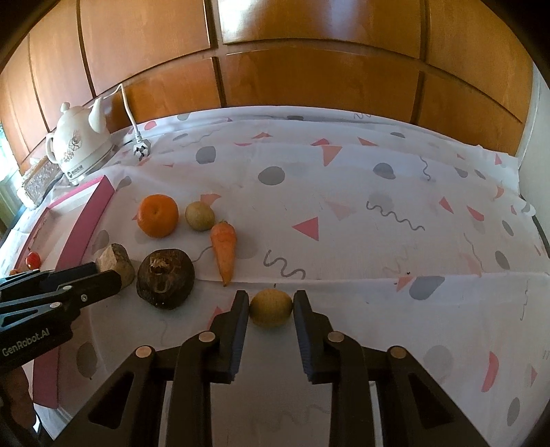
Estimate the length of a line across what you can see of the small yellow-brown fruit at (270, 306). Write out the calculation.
Real span ≈ 2.5 cm
Opposite edges: (263, 328), (277, 289)
Span in the image = √((277 - 263)² + (328 - 289)²) = 41 px
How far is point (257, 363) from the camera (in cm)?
11.3
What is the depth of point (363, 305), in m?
0.130
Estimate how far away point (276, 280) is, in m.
0.150
